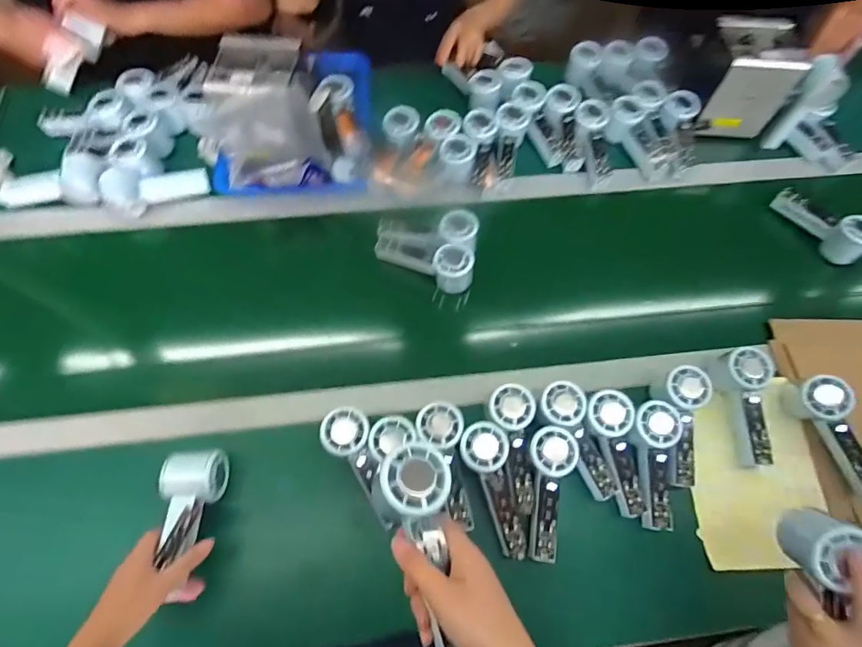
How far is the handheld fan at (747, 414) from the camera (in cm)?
62.3
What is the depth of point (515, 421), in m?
0.564
